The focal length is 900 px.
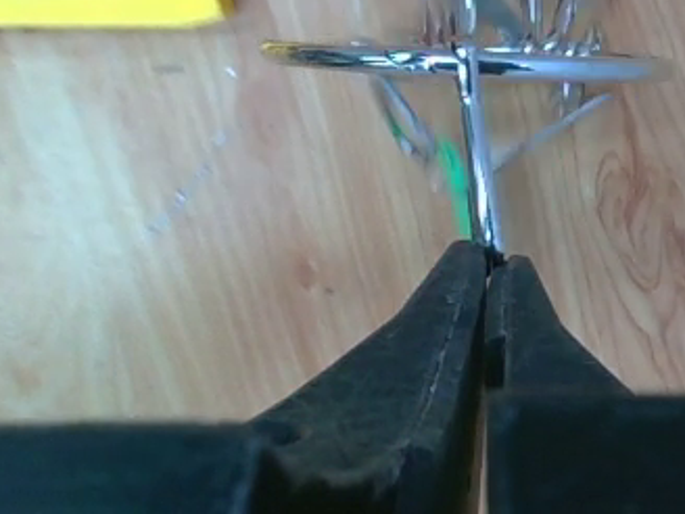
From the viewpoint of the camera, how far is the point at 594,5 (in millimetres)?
247

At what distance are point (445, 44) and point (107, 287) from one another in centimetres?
12.4

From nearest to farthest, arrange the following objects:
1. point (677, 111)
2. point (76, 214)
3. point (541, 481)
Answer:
point (541, 481) → point (677, 111) → point (76, 214)

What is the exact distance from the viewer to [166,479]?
3.6 cm

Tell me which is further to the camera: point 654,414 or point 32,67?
point 32,67

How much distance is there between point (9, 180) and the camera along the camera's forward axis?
0.916 feet

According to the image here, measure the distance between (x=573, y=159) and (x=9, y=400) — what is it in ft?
0.609

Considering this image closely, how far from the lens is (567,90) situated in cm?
25.5

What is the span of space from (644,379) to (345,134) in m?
0.123

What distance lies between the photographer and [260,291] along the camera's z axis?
283 millimetres

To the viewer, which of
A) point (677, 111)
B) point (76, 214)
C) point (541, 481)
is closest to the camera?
point (541, 481)

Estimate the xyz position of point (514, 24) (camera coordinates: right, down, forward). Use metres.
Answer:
(0.050, -0.067, 0.250)

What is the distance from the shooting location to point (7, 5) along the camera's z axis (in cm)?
24.7

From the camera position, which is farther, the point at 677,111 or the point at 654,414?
the point at 677,111

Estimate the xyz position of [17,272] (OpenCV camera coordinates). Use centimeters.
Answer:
(-9.2, 0.3, 28.8)

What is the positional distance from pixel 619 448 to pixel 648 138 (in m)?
0.243

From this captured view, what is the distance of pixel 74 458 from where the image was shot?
0.037 m

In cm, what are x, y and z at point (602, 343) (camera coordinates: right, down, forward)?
(8.3, 2.8, 27.9)

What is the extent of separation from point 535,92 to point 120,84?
11.9cm

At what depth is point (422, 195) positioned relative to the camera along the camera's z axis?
270mm

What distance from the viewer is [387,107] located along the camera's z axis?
26.2 centimetres

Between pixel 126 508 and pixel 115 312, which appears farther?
pixel 115 312
